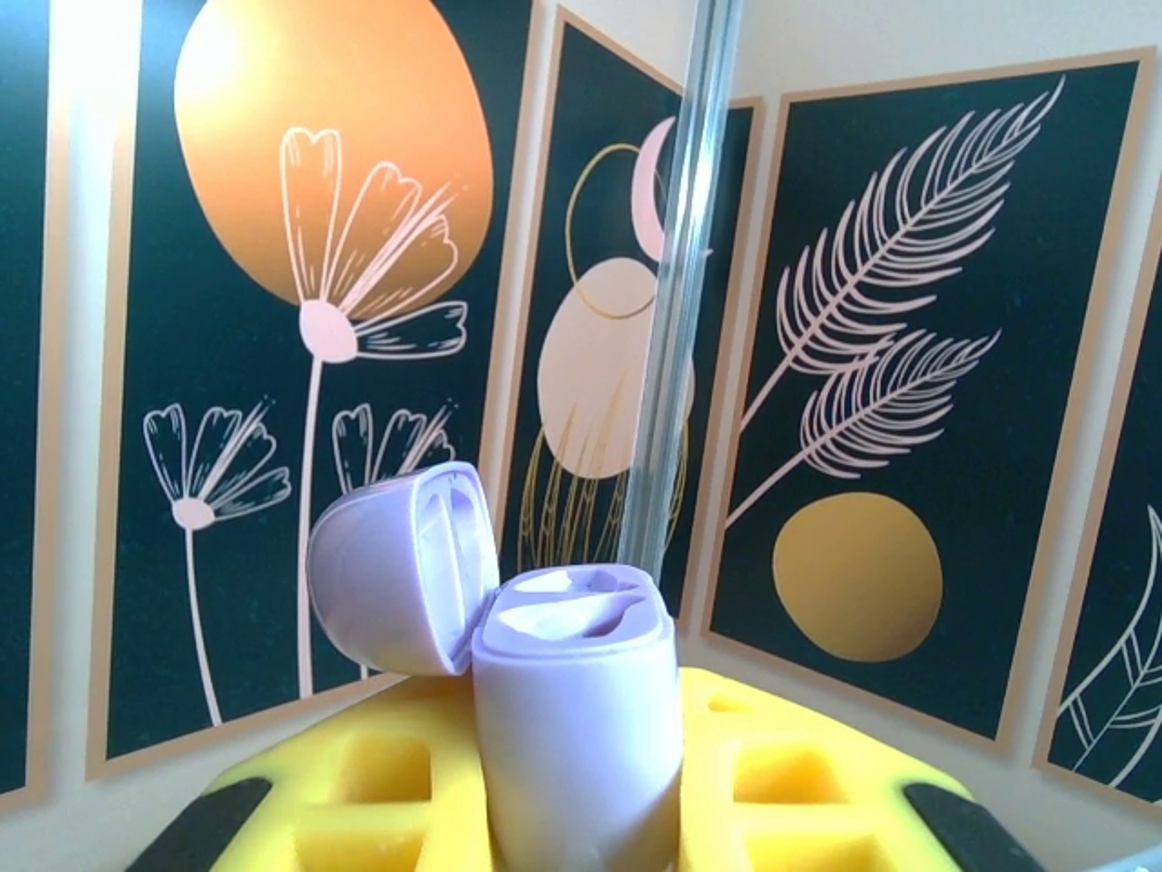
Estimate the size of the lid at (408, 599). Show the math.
True size: about 2.0 cm
Edges: (385, 482), (424, 674)
Apparent size = sqrt((424 - 385)^2 + (674 - 482)^2) = 196 px
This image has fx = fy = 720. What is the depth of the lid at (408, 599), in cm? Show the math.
Distance = focal length * true size / apparent size = 720 * 2.0 / 196 = 7.3 cm
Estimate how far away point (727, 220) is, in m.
0.834
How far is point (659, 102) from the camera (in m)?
0.801
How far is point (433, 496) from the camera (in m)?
0.081
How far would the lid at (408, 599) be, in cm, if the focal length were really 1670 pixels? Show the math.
Distance = focal length * true size / apparent size = 1670 * 2.0 / 196 = 17.0 cm
